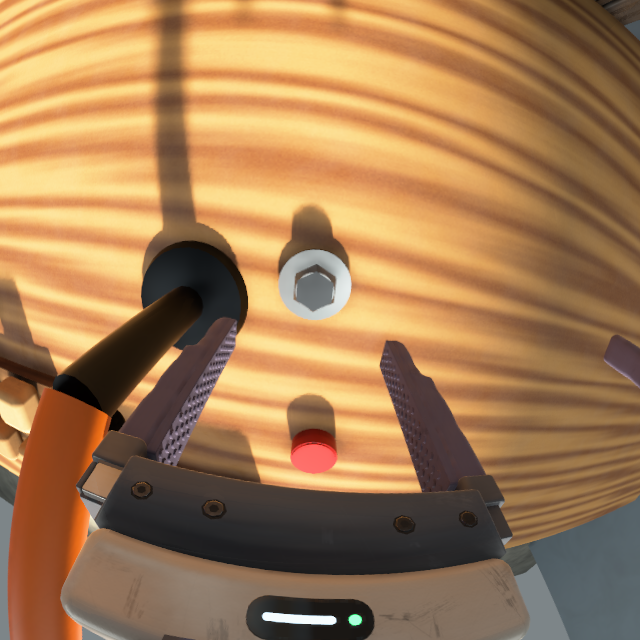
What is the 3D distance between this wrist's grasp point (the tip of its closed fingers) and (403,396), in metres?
0.06

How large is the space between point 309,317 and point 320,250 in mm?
65

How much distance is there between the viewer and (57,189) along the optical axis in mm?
246

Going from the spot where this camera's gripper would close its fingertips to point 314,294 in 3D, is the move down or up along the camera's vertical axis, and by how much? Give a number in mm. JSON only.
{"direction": "up", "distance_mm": 35}

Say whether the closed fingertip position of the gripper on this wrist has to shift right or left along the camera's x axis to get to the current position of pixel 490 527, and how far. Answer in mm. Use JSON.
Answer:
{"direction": "right", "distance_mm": 42}

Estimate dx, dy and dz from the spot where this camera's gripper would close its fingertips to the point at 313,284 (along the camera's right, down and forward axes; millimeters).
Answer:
(0, -43, 98)

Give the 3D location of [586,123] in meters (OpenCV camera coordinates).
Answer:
(0.321, -0.237, 0.220)

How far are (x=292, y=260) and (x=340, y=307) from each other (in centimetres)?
6.3

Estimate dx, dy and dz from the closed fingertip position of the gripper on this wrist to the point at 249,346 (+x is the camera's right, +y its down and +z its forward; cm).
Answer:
(-6.8, 1.5, 14.9)

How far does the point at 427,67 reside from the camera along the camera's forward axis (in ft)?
0.71

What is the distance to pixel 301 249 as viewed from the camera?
11.10 inches

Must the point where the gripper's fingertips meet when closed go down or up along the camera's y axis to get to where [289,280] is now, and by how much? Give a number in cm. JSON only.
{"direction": "up", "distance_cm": 4.9}

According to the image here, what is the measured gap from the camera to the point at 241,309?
291 millimetres

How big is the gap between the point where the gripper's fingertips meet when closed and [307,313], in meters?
0.13

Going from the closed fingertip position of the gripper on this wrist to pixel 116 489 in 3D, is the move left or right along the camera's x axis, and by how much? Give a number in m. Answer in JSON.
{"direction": "left", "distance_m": 0.034}

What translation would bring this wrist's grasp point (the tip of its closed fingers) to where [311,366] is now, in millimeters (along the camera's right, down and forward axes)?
(-4, 36, 158)

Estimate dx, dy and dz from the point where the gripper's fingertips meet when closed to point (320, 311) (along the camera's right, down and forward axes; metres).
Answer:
(0.006, -0.021, 0.128)

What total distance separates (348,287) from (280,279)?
0.209ft

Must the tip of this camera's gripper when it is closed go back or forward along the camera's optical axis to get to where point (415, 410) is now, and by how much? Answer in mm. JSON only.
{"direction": "back", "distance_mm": 57}

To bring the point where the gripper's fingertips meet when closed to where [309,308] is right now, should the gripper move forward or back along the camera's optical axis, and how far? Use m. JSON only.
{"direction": "forward", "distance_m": 0.105}
